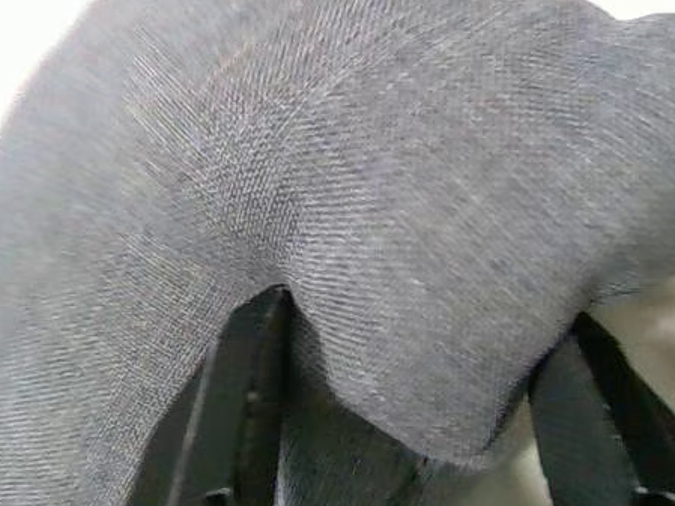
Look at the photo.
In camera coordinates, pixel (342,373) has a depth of 3.6 in.
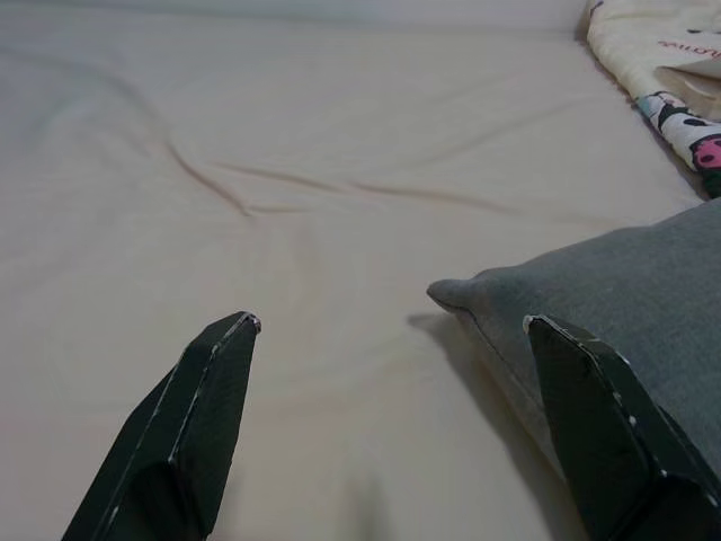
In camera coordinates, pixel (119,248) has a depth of 14.6 in.
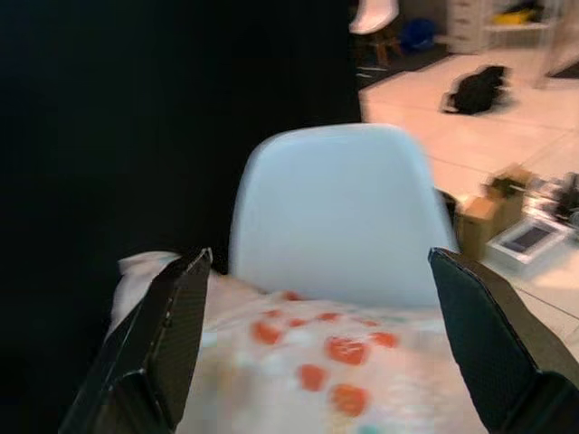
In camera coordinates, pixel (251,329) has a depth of 16.5 in.
